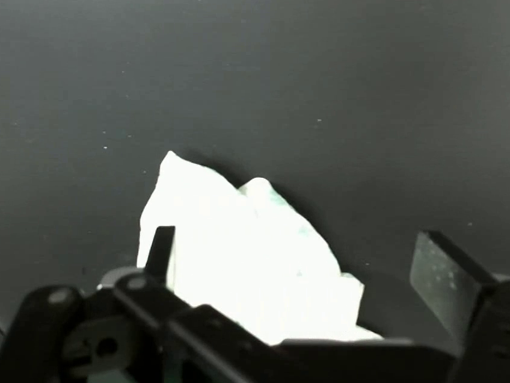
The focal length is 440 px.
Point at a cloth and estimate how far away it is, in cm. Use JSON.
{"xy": [253, 264], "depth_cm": 32.1}
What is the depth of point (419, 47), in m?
0.245
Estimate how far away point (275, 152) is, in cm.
30.8
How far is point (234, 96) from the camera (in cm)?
30.1
